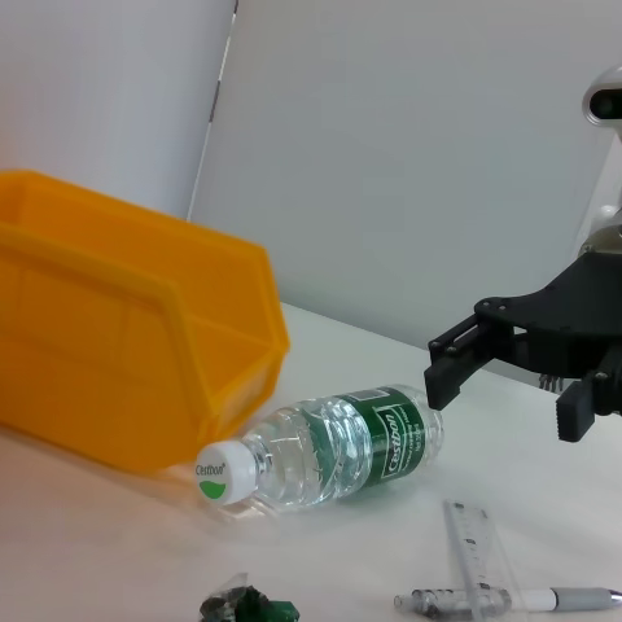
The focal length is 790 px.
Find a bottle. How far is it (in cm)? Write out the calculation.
Location: (324, 449)
Edge pixels: (303, 401), (334, 499)
Size in the image = √((334 − 303)² + (499 − 401)²) = 103 px
Physical size ≈ 5.9 cm
Distance from the camera = focal length × physical size ÷ size in the image = 790 × 5.9 ÷ 103 = 45.3 cm
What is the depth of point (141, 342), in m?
0.416
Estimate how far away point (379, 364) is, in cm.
74.9
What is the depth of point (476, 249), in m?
0.832
